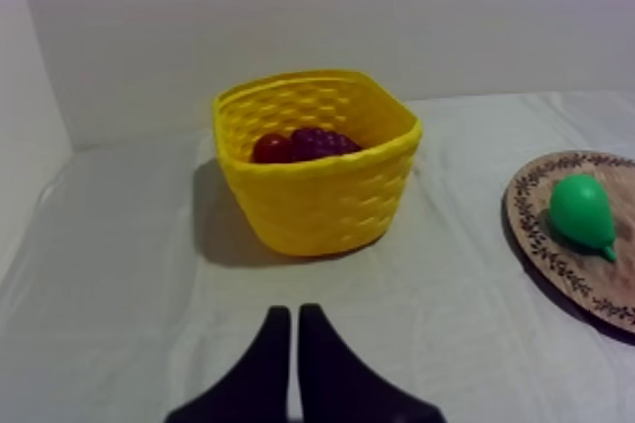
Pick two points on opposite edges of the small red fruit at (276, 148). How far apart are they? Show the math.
True size ≈ 4.7 cm
Edges: (253, 148), (291, 148)
Apparent size = 291 - 253 = 38 px
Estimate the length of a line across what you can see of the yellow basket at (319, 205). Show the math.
True size ≈ 16.8 cm
Edges: (224, 174), (414, 150)
Apparent size = √((414 - 224)² + (174 - 150)²) = 192 px
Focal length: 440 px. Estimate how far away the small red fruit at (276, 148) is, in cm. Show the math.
Distance = focal length × true size / apparent size = 440 × 4.7 / 38 = 54.4 cm
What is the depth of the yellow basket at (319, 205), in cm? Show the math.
Distance = focal length × true size / apparent size = 440 × 16.8 / 192 = 38.5 cm
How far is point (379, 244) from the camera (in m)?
0.426
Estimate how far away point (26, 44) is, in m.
0.565
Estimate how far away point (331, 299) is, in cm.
37.8
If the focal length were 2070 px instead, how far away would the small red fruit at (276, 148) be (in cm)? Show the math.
Distance = focal length × true size / apparent size = 2070 × 4.7 / 38 = 256.0 cm
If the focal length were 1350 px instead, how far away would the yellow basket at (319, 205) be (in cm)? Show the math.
Distance = focal length × true size / apparent size = 1350 × 16.8 / 192 = 118.1 cm
